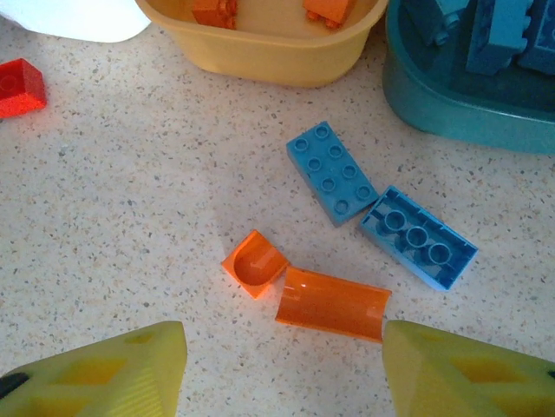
The true width of the curved orange lego seen at 318,301 is 3.0cm.
